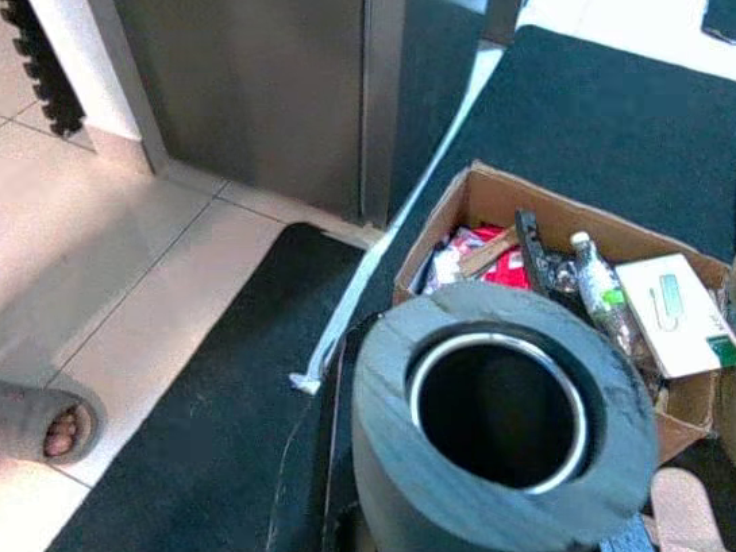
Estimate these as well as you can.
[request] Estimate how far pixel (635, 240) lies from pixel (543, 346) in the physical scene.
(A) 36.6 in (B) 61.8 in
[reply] A
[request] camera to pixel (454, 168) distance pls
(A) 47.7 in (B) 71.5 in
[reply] A
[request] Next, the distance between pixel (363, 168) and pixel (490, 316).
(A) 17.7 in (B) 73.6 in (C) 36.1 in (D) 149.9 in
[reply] C
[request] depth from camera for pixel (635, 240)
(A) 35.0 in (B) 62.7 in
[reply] A
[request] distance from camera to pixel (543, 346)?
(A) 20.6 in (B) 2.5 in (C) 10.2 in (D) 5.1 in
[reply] B
